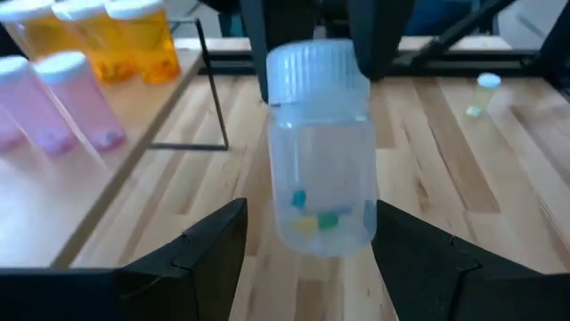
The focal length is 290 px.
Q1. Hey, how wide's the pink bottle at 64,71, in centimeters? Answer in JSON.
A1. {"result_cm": 2.3}

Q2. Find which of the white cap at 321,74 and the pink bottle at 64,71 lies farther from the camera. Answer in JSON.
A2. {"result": "pink bottle"}

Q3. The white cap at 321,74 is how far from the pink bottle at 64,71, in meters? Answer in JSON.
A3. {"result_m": 0.161}

